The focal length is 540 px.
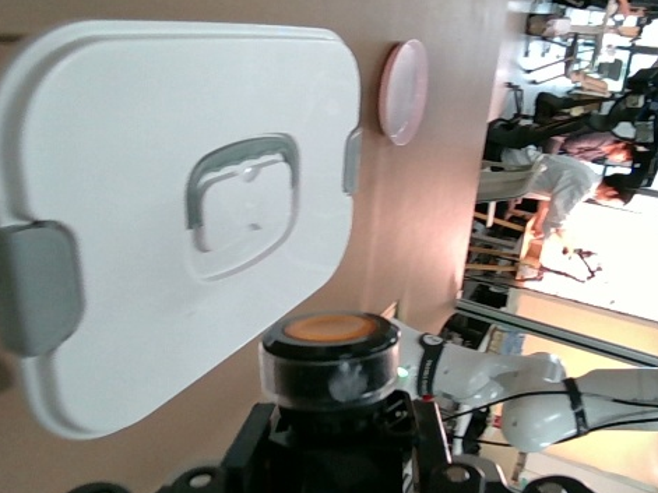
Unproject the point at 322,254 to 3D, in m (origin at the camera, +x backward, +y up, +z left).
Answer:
(-0.502, -0.007, 0.006)

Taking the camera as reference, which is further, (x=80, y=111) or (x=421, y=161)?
(x=421, y=161)

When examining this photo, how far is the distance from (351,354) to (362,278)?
0.850 m

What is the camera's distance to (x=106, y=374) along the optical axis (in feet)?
1.017

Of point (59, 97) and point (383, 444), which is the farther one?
point (59, 97)

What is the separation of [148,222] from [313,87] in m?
0.181

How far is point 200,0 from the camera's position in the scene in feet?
1.644

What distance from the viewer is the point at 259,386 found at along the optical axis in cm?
76.6

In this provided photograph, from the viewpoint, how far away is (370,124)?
86.8 centimetres

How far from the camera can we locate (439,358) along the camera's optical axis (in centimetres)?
104.2

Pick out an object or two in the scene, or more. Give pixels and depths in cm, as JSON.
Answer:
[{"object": "switch", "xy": [331, 366], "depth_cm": 13.2}, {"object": "box", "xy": [139, 122], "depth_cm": 28.5}]

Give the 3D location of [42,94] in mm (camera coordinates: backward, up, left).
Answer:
(-239, 65, 122)

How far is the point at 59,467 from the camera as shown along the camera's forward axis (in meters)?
0.502

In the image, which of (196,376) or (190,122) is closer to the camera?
(190,122)

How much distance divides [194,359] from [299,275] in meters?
0.129

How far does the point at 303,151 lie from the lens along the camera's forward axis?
17.00 inches

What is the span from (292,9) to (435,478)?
602 mm

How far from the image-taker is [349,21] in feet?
2.416
